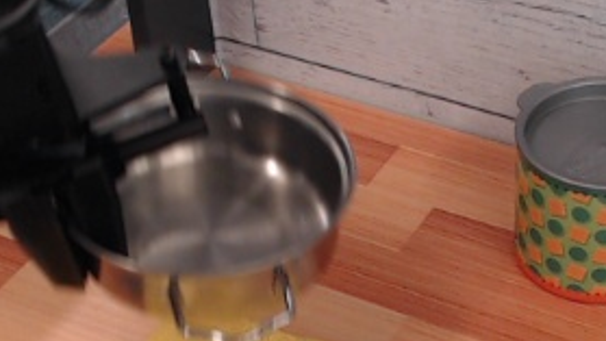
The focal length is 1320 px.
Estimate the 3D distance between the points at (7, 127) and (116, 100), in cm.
3.3
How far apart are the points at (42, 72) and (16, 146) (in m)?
0.03
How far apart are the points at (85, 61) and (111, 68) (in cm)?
1.0
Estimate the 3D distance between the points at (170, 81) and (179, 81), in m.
0.003
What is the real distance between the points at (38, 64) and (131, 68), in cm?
3.7
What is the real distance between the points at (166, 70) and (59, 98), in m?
0.03
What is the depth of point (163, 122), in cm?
41.5
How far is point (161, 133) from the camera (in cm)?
41.7
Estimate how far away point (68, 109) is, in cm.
38.8
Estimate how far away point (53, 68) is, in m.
0.38
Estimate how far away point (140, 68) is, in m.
0.40
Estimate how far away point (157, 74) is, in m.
0.40
